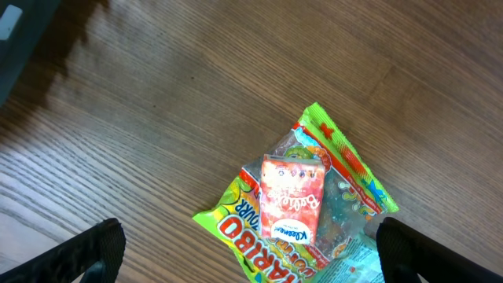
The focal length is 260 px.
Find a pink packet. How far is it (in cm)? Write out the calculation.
Location: (292, 178)
Endpoints: (285, 239), (294, 158)
Span in pixels = sqrt((294 - 285)**2 + (239 - 158)**2) = 81 px
Real span ~ 7.1 cm
Distance from the camera = focal length * real span / span in pixels = 260 * 7.1 / 81 = 22.8 cm
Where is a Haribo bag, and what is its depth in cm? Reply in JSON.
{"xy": [277, 260], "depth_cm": 24.9}
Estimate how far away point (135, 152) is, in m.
0.252
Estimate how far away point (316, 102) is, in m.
0.232
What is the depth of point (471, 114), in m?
0.270
